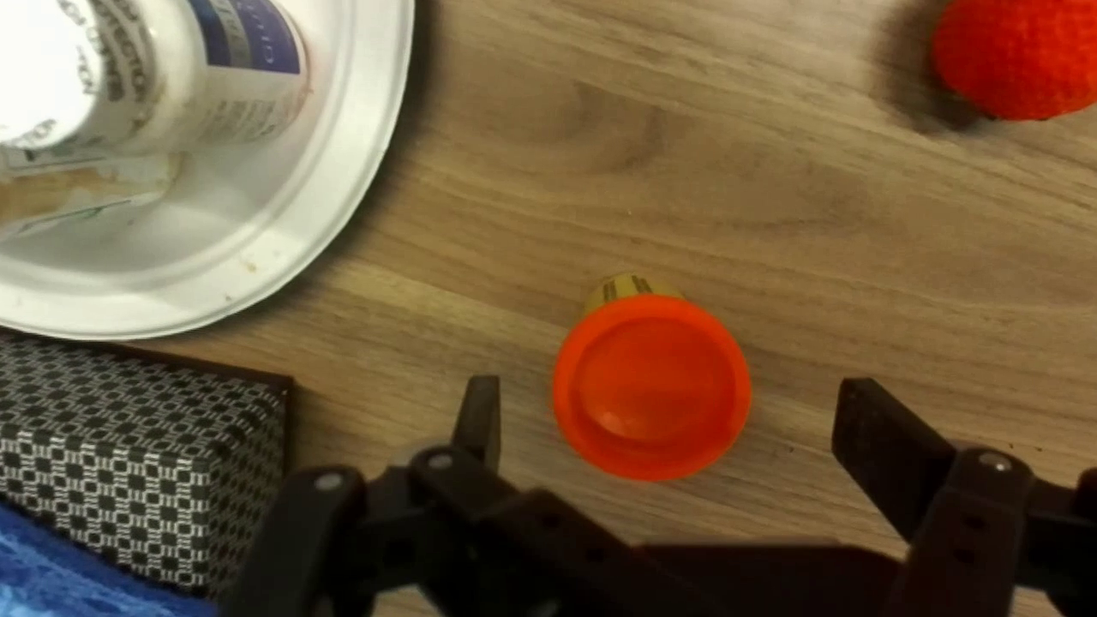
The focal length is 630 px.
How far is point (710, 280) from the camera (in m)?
0.208
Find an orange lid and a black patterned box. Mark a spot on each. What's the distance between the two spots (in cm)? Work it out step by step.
Orange lid: at (650, 389), depth ≈ 16.4 cm
Black patterned box: at (128, 437), depth ≈ 17.3 cm
Gap in the image plane ≈ 14.3 cm
Depth gap = 17.3 - 16.4 = 0.9 cm
Straight-line distance = √(gap in the image plane² + depth gap²) = √(14.3² + 0.9²) = 14.3 cm
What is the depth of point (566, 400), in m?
0.162
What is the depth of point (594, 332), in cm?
15.8
